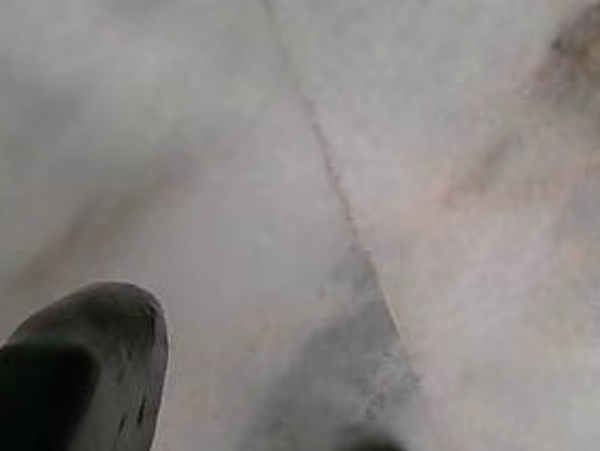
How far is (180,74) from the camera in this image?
0.713 metres

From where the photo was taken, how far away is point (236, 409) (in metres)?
0.696

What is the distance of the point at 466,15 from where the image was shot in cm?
70.0

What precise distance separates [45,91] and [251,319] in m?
0.256

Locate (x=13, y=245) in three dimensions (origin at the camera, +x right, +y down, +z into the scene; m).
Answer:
(-0.242, 0.018, 0.719)

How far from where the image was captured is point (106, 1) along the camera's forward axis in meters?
0.718

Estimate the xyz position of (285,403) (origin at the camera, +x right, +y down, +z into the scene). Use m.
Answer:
(-0.012, 0.147, 0.693)

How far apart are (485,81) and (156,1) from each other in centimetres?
27.4

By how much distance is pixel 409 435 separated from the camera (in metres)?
0.686

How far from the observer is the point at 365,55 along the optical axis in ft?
2.307

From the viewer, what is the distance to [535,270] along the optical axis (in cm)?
68.8

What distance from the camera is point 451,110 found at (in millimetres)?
698

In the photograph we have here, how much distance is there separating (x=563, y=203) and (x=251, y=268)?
255mm

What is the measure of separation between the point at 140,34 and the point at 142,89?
0.044 meters

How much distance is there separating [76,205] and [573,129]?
0.409 metres

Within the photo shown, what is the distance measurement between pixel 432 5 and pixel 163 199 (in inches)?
10.49

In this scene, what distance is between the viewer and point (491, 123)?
69.6 cm

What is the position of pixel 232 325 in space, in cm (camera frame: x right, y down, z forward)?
(-5.6, 8.3, 69.9)
